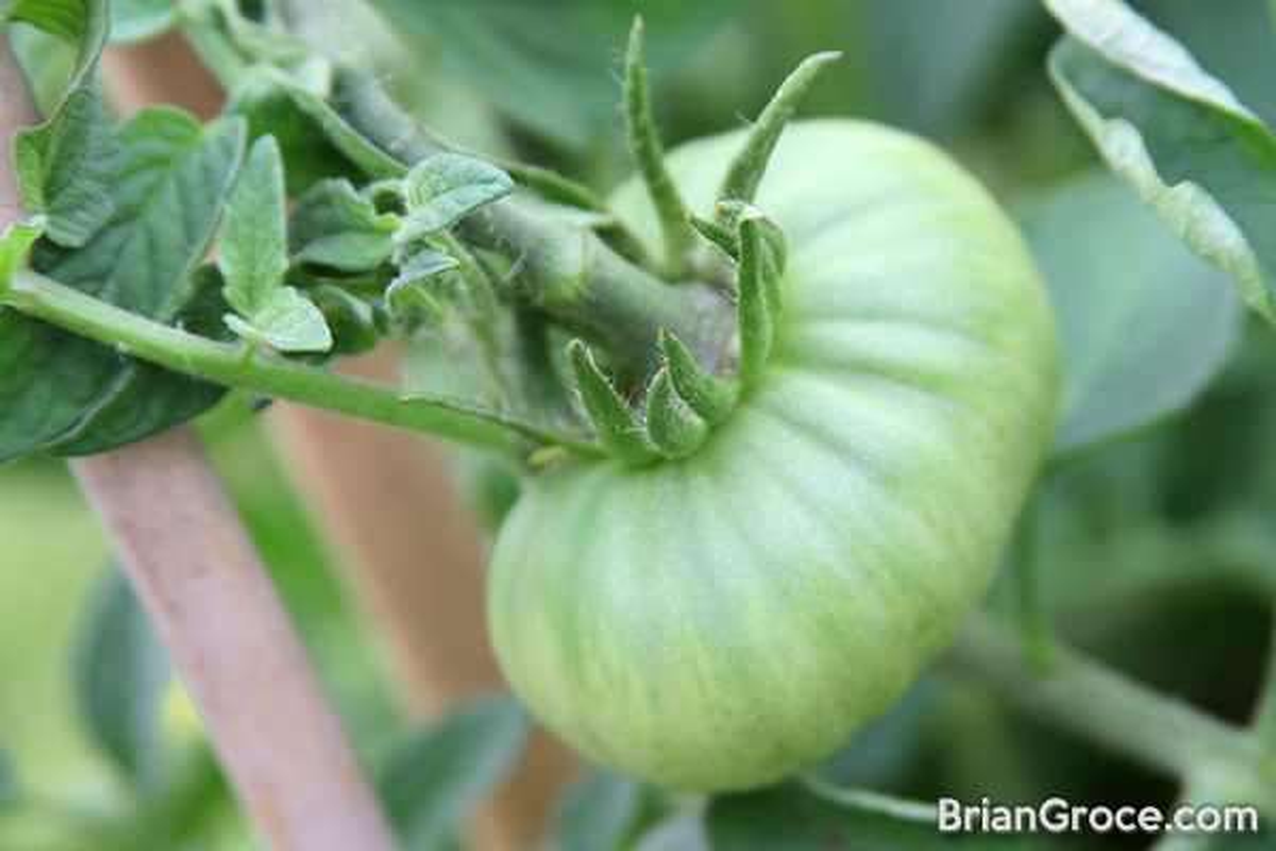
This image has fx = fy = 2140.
Prompt: Length of the tomato calyx (longest side)? Give it in cm.
Response: 4.5 cm

Prompt: Length of the green sepal near (x=651, y=154) (longest side)? Give it in cm.
Response: 2.7 cm

Prompt: Teleop here, how wide is the tomato plant branch near (x=1104, y=707) so I can set the jaws? Give it in cm.
Response: 0.9 cm

Prompt: Any idea how wide the green tomato is? Give it in cm.
Response: 7.2 cm

Prompt: Give me the range from the camera to the tomato plant branch near (x=1104, y=707). Give it in cm.
Response: 27.2 cm

